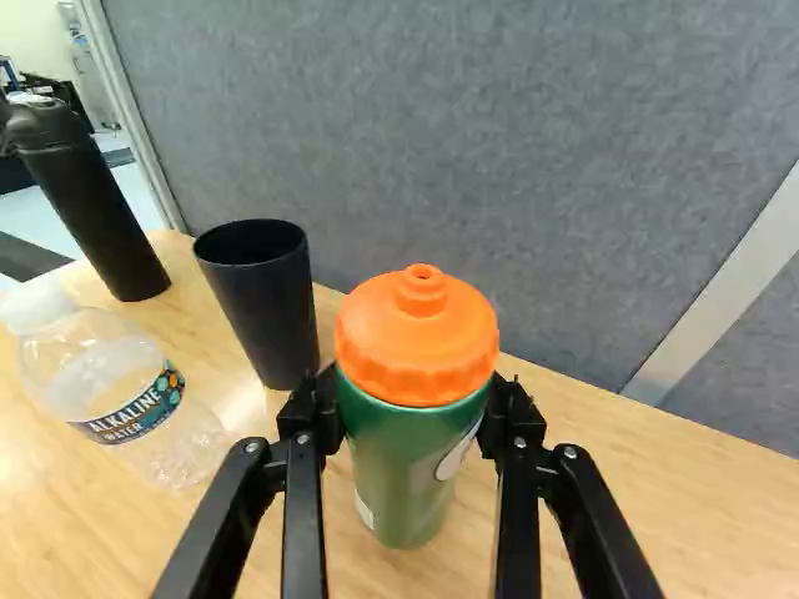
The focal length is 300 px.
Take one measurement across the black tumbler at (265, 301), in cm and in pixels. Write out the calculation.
Physical size ≈ 7.8 cm
Edge pixels: (229, 320), (310, 279)
Apparent size = √((310 − 229)² + (320 − 279)²) = 91 px
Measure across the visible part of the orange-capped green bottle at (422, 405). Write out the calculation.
Physical size ≈ 5.8 cm
Edge pixels: (340, 405), (483, 405)
Apparent size = 483 − 340 = 143 px
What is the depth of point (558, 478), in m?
0.114
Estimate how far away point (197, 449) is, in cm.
23.9
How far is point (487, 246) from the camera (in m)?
0.358
